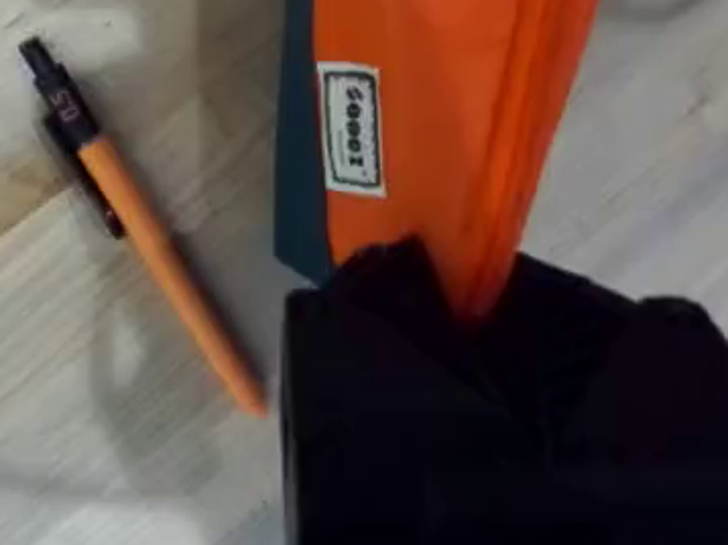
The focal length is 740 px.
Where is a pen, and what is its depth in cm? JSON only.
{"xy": [76, 125], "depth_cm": 21.7}
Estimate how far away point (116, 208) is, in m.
0.227
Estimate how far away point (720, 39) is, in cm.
28.0
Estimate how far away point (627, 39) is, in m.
0.270
